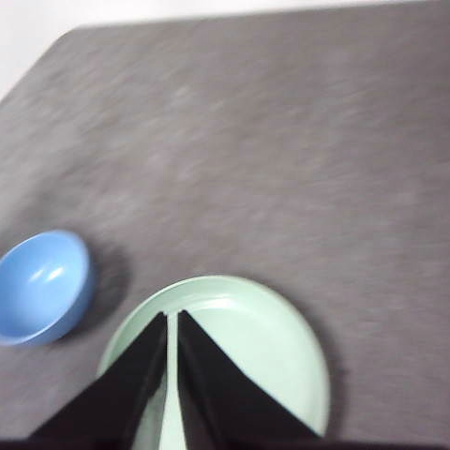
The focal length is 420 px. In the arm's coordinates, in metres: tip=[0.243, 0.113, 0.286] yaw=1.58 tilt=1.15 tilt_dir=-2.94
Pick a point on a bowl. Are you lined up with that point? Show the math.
Bowl: at (35, 295)
Where the gripper would land if it went straight down: below the image
Gap right in the image: about -0.277 m
Gap up in the image: about 0.218 m
Image right, in the arm's axes = (cos(yaw), sin(yaw)) = (cos(1.58), sin(1.58)) = (-0.009, 1.000)
Image up, in the arm's axes = (-sin(yaw), cos(yaw)) = (-1.000, -0.009)
Move = gap right * image right + gap up * image up = -0.277 * (-0.009, 1.000) + 0.218 * (-1.000, -0.009) = (-0.216, -0.279) m
Goal = tip + move = (0.243, 0.113) + (-0.216, -0.279) = (0.027, -0.166) m
Distance to move = sqrt((-0.216)^2 + (-0.279)^2) = 0.353 m
Lined up (within 0.02 m)? 0.353 >= 0.02, so no
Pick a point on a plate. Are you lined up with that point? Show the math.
Plate: at (262, 332)
Where the gripper would land if it went straight down: below the image
Gap right in the image: about -0.019 m
Gap up in the image: about 0.125 m
Image right, in the arm's axes = (cos(yaw), sin(yaw)) = (cos(1.58), sin(1.58)) = (-0.009, 1.000)
Image up, in the arm's axes = (-sin(yaw), cos(yaw)) = (-1.000, -0.009)
Move = gap right * image right + gap up * image up = -0.019 * (-0.009, 1.000) + 0.125 * (-1.000, -0.009) = (-0.125, -0.020) m
Goal = tip + move = (0.243, 0.113) + (-0.125, -0.020) = (0.118, 0.093) m
Distance to move = sqrt((-0.125)^2 + (-0.020)^2) = 0.127 m
Lined up (within 0.02 m)? 0.127 >= 0.02, so no
